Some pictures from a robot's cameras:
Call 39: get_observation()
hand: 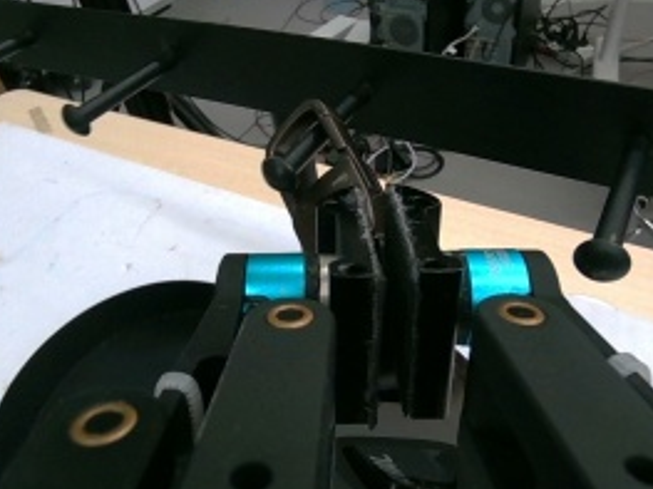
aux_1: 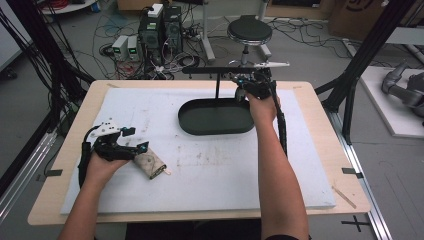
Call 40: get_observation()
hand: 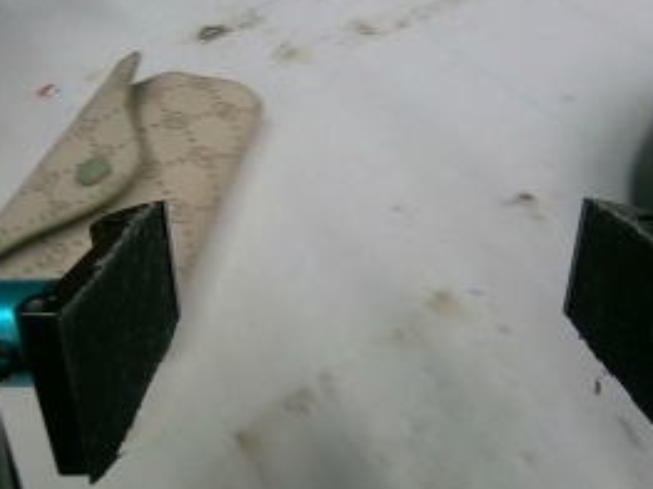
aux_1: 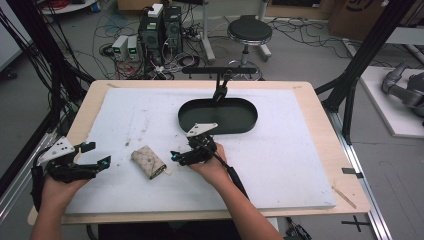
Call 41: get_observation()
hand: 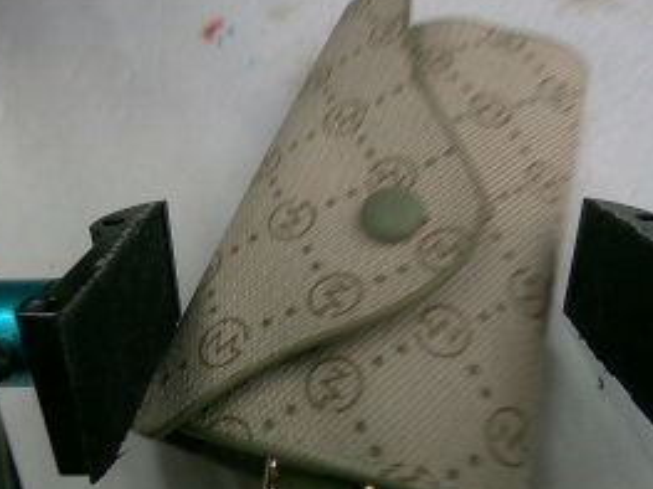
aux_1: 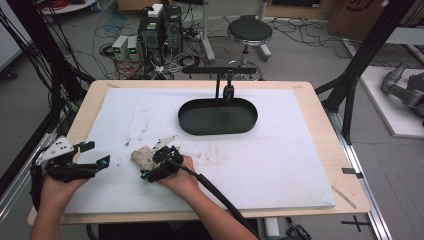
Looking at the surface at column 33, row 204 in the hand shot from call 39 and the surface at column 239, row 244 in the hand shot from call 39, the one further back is the surface at column 33, row 204 in the hand shot from call 39.
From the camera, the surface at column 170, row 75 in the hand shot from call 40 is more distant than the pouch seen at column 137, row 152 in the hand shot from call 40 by 4 centimeters.
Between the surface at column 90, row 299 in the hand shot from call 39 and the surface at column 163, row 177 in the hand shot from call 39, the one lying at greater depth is the surface at column 163, row 177 in the hand shot from call 39.
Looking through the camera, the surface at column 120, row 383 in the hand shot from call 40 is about 8 centimeters away.
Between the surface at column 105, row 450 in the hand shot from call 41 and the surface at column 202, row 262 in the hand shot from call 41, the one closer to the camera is the surface at column 105, row 450 in the hand shot from call 41.
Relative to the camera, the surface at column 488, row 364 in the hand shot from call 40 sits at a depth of 15 centimeters.
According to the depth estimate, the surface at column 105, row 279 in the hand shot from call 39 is 37 centimeters from the camera.
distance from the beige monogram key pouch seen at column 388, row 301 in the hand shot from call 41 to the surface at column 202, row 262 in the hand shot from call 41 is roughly 6 centimeters
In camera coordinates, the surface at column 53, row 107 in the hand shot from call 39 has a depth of 58 centimeters.
